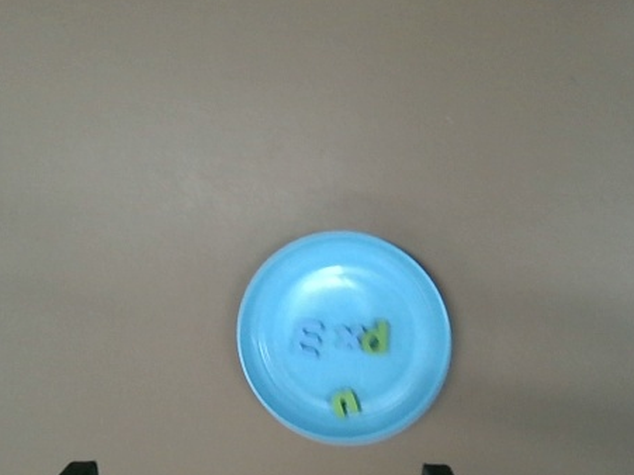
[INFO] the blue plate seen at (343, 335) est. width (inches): 8
